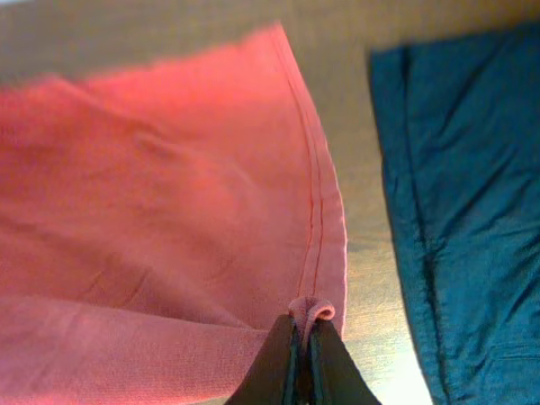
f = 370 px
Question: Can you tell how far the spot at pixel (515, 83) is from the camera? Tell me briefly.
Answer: 42.2 cm from the camera.

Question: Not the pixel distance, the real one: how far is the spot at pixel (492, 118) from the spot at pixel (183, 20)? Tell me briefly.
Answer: It comes to 41.9 cm.

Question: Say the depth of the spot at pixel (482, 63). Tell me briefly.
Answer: Roughly 43.5 cm from the viewpoint.

